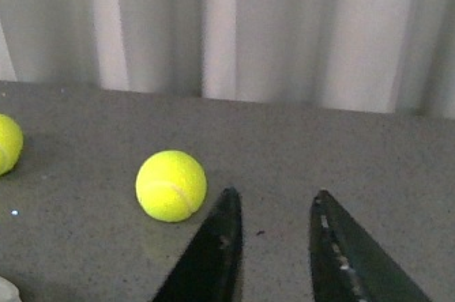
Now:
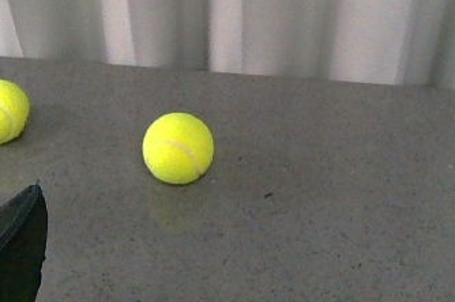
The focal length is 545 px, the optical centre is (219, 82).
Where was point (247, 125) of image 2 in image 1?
[239, 157]
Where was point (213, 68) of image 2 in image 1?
[206, 94]
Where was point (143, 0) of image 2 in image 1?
[137, 27]
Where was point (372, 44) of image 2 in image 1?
[365, 72]
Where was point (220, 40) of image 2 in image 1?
[213, 66]
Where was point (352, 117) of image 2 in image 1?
[344, 148]
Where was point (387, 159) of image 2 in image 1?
[378, 194]
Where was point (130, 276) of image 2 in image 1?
out of view
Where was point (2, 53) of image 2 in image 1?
out of view
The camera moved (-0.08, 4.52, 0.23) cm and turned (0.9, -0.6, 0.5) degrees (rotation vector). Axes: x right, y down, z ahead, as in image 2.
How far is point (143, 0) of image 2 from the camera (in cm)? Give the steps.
In image 1: (137, 27)
Lens distortion: small
Corrected for the turn = (137, 27) rotated by (-0.9, 0.6, -0.5) degrees = (143, 36)
Parallax in y = 36 - 0 = 36 px
Pixels from centre = 36 - 82 = -46 px
Depth = (focal length * move down - pixels from centre * move ahead) / parallax = (545 * 4.52 - (-46) * 0.23) / 36 = (2463.4 - (-10.58)) / 36 = 2473.98 / 36 = 68.7 cm
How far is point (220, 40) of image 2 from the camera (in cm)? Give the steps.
In image 1: (213, 66)
Lens distortion: small
Corrected for the turn = (213, 66) rotated by (-0.9, 0.6, -0.5) degrees = (219, 75)
Parallax in y = 75 - 40 = 35 px
Pixels from centre = 75 - 82 = -7 px
Depth = (focal length * move down - pixels from centre * move ahead) / parallax = (545 * 4.52 - (-7) * 0.23) / 35 = (2463.4 - (-1.61)) / 35 = 2465.01 / 35 = 70.4 cm
